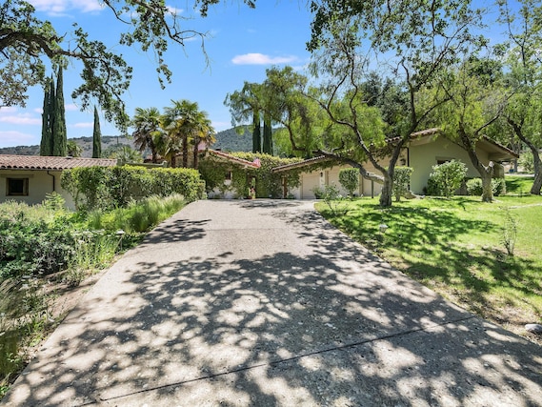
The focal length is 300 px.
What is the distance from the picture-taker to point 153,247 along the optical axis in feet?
22.9

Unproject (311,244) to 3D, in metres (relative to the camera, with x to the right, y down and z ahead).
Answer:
(0.94, 0.98, 7.28)

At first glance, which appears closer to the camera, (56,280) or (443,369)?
(443,369)

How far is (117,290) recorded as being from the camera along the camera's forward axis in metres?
4.55

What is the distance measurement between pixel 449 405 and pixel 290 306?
201 cm

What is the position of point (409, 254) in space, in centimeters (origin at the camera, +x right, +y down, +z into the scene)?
(285, 107, 641)

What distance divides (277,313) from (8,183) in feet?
80.2

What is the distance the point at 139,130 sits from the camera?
27.9 metres

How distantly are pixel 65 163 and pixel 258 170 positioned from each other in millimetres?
15888

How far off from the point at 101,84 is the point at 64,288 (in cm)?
724

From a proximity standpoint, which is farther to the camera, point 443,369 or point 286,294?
point 286,294

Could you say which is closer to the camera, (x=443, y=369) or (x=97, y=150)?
(x=443, y=369)

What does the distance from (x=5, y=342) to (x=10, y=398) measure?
0.72m

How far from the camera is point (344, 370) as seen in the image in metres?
2.84

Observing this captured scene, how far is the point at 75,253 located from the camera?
5.17m

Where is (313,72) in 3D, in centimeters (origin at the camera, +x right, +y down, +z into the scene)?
(170, -522, 1223)

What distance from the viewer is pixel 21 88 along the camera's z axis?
38.6ft

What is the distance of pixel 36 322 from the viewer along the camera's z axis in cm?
344

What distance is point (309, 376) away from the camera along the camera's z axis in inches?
107

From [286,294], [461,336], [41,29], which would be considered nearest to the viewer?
[461,336]

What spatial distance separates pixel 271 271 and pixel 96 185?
976 centimetres

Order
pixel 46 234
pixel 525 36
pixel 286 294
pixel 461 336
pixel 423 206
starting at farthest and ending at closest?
pixel 525 36
pixel 423 206
pixel 46 234
pixel 286 294
pixel 461 336

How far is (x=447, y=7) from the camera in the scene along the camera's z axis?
9.51 meters
